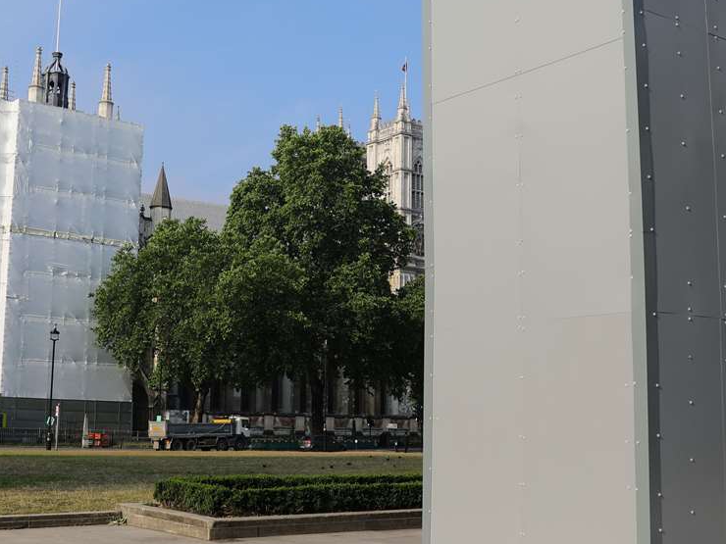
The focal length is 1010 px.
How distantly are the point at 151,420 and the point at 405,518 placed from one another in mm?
49321

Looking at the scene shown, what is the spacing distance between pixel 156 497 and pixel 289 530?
2.46 metres

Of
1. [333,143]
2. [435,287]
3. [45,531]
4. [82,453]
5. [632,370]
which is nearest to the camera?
[632,370]

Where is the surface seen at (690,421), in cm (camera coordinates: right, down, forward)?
(258, 119, 821)

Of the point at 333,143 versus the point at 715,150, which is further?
the point at 333,143

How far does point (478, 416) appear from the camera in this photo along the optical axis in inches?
356

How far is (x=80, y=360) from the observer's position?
6542 centimetres

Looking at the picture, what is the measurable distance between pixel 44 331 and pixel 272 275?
21.2m

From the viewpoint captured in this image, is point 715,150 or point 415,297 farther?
point 415,297

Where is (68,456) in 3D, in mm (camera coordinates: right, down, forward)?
(-12102, 7559, 40908)

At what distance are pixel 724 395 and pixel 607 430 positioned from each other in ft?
4.05

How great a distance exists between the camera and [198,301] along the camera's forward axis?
180 ft

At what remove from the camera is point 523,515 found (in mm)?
8534

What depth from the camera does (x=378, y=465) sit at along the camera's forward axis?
34.1 meters

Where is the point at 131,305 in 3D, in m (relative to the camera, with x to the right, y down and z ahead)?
(-14.13, 2.04, 60.93)

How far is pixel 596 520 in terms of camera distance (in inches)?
315

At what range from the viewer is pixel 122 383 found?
66.7m

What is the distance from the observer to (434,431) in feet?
31.0

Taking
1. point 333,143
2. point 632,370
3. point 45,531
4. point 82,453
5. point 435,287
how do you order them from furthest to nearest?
1. point 333,143
2. point 82,453
3. point 45,531
4. point 435,287
5. point 632,370

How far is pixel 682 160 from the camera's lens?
27.9 feet

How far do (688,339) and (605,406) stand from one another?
0.91 meters

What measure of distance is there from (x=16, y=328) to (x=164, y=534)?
53.5 metres

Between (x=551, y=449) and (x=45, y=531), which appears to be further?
(x=45, y=531)
